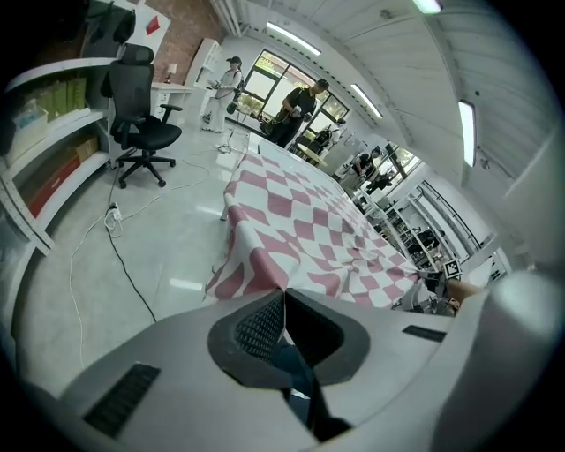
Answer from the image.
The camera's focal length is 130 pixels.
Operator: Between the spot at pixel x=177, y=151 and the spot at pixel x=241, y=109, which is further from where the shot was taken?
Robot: The spot at pixel x=241, y=109 is farther.
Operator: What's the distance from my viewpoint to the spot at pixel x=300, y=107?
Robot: Roughly 1.9 m.
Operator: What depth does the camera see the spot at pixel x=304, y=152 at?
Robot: 2.1 m.
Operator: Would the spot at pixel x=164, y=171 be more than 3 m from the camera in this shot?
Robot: no
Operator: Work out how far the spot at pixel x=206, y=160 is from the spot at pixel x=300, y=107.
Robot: Estimated: 1.8 m.
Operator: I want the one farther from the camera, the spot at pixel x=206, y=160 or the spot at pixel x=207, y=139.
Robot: The farther one is the spot at pixel x=207, y=139.
